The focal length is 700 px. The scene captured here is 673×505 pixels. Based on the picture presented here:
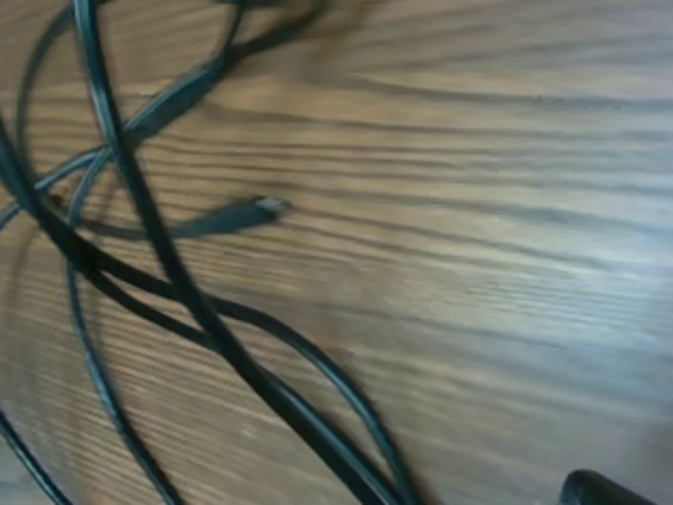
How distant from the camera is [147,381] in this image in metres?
0.255

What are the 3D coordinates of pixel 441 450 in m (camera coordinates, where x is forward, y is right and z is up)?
(0.204, 0.029, -0.056)

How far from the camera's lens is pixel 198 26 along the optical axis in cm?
25.6

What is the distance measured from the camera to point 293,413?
22.3 centimetres

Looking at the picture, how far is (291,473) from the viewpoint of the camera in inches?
8.84

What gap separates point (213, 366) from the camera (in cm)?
24.1

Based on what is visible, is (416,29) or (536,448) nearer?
(536,448)

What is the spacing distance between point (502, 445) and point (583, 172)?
75 mm

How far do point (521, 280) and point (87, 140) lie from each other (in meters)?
0.181

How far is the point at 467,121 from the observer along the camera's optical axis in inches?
8.19

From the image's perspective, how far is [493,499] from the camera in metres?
0.197

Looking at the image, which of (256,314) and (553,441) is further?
(256,314)

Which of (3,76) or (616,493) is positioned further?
(3,76)

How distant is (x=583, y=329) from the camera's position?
7.50 inches

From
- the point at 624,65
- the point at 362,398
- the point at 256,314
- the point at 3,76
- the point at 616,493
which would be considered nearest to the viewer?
the point at 616,493

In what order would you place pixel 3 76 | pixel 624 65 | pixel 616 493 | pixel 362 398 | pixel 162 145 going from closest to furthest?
pixel 616 493
pixel 624 65
pixel 362 398
pixel 162 145
pixel 3 76

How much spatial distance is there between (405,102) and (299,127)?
37 millimetres

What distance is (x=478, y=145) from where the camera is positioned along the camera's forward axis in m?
0.206

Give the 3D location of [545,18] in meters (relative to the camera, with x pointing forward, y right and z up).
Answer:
(0.201, 0.055, 0.064)

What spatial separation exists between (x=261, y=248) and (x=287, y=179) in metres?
0.025

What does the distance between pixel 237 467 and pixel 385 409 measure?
5.8 cm

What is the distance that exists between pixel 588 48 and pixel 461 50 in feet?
0.110

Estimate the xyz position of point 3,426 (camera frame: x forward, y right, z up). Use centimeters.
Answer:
(28.4, -14.4, -7.6)
